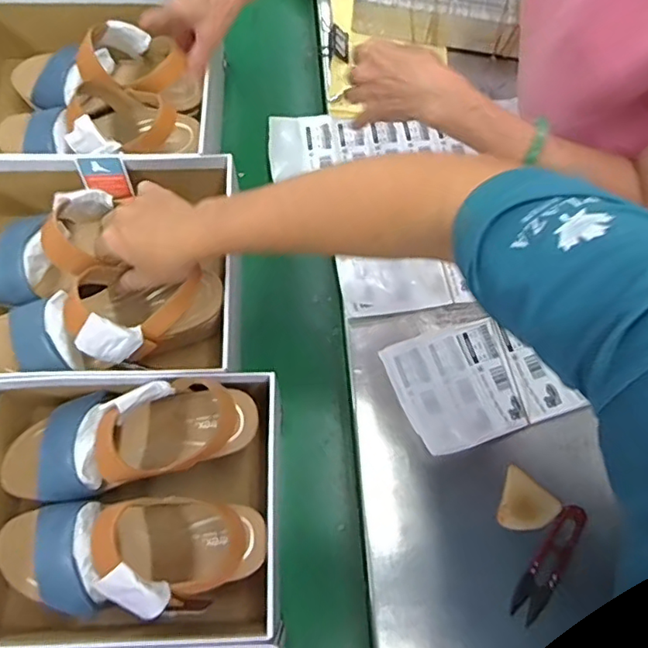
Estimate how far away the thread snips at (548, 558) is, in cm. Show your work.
Edge pixels: (576, 504), (513, 615)
Physical span ≈ 12.2 cm
Apparent span = √((576 − 513)² + (615 − 504)²) = 128 px
Focal length ≈ 560 px
Distance = focal length × physical span ÷ apparent span = 560 × 12.2 ÷ 128 = 53.4 cm
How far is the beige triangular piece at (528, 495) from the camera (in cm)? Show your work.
Edge pixels: (507, 468), (560, 512)
Physical span ≈ 6.8 cm
Apparent span = √((560 − 507)² + (512 − 468)²) = 69 px
Distance = focal length × physical span ÷ apparent span = 560 × 6.8 ÷ 69 = 55.2 cm
